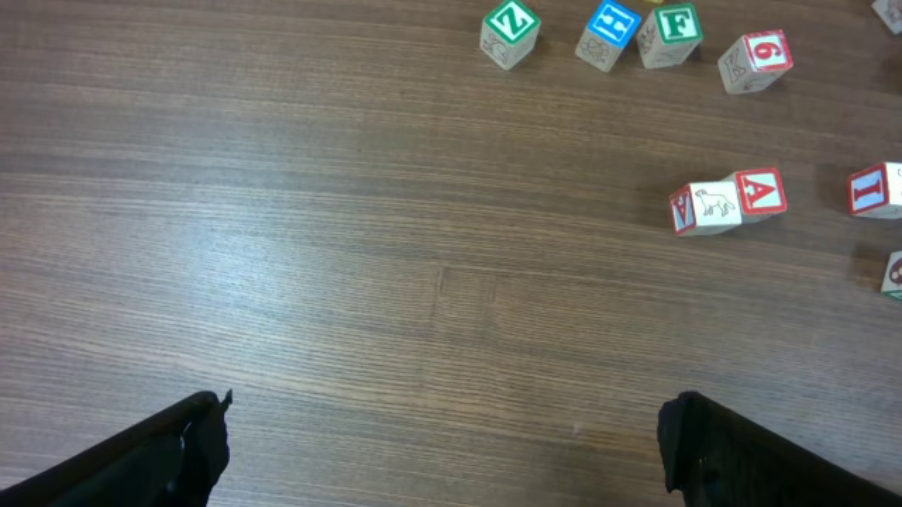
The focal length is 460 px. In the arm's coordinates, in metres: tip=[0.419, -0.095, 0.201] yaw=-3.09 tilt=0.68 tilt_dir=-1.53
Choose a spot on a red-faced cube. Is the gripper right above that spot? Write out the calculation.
Red-faced cube: at (875, 183)
Where the gripper would land: (449, 376)
Error right in the picture: about 0.282 m
Error up in the picture: about 0.125 m
Picture right, in the arm's axes = (cos(yaw), sin(yaw)) = (cos(-3.09), sin(-3.09)) = (-0.999, -0.052)
Picture up, in the arm's axes = (-sin(yaw), cos(yaw)) = (0.052, -0.999)
Move = error right * picture right + error up * picture up = 0.282 * (-0.999, -0.052) + 0.125 * (0.052, -0.999) = (-0.275, -0.140) m
Target = tip + move = (0.419, -0.095) + (-0.275, -0.140) = (0.144, -0.235) m
Distance to move = sqrt((-0.275)^2 + (-0.140)^2) = 0.309 m
Lined up (within 0.02 m)? 0.309 >= 0.02, so no
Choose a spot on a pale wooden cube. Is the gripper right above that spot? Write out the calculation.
Pale wooden cube: at (706, 213)
Where the gripper would land: (449, 376)
Error right in the picture: about 0.162 m
Error up in the picture: about 0.102 m
Picture right, in the arm's axes = (cos(yaw), sin(yaw)) = (cos(-3.09), sin(-3.09)) = (-0.999, -0.052)
Picture up, in the arm's axes = (-sin(yaw), cos(yaw)) = (0.052, -0.999)
Move = error right * picture right + error up * picture up = 0.162 * (-0.999, -0.052) + 0.102 * (0.052, -0.999) = (-0.157, -0.110) m
Target = tip + move = (0.419, -0.095) + (-0.157, -0.110) = (0.262, -0.205) m
Distance to move = sqrt((-0.157)^2 + (-0.110)^2) = 0.192 m
Lined up (within 0.02 m)? 0.192 >= 0.02, so no
